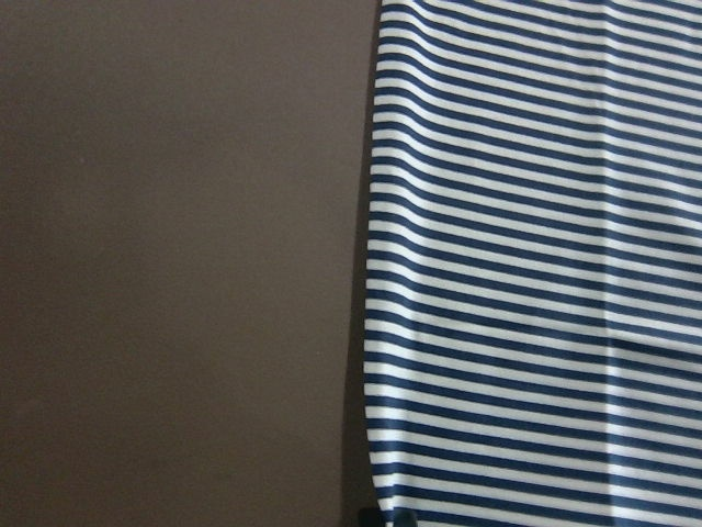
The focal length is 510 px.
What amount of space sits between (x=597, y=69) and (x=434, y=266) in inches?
4.22

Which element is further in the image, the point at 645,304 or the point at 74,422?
the point at 645,304

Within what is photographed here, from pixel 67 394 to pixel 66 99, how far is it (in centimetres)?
9.8

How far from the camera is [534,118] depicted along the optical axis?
0.195 metres

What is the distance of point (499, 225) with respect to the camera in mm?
184

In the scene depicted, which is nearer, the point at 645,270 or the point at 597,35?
the point at 645,270

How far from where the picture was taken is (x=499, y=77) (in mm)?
198

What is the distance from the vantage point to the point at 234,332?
6.46 inches

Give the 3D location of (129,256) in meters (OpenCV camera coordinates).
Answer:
(-0.072, -0.003, 0.166)

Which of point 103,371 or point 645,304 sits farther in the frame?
point 645,304

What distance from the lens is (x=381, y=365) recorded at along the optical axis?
6.53 inches

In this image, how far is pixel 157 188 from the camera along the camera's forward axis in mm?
170

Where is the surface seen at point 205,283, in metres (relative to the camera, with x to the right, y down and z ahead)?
(-0.047, 0.006, 0.166)

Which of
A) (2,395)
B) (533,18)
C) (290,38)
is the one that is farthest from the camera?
(533,18)

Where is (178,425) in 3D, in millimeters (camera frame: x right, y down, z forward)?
(-54, 49, 159)

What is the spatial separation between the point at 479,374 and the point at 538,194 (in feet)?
0.229

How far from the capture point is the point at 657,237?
190 millimetres

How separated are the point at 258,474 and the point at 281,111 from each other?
0.393 feet

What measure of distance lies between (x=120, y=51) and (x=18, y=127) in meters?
0.043

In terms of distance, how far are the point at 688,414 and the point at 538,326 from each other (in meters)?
0.060

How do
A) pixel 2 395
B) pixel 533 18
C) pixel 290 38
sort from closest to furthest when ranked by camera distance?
pixel 2 395 < pixel 290 38 < pixel 533 18

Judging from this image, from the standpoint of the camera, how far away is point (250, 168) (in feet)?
0.568

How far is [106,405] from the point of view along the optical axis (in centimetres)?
15.8
